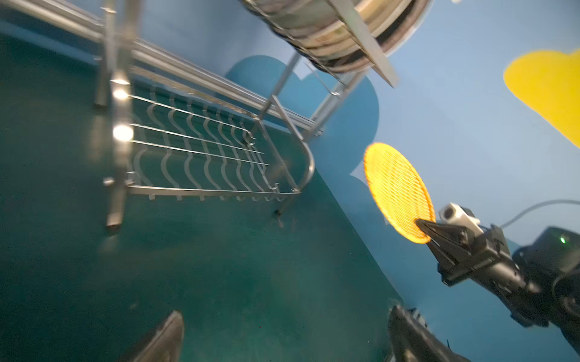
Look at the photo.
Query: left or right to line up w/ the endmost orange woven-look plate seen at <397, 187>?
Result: Right
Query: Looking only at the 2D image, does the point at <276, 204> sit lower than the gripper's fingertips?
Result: No
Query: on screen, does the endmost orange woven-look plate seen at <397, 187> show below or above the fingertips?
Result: Above
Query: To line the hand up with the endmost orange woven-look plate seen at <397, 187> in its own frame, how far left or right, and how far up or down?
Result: Right: 19.2 cm, then down: 5.7 cm
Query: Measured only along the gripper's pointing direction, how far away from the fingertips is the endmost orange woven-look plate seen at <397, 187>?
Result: 25.5 cm
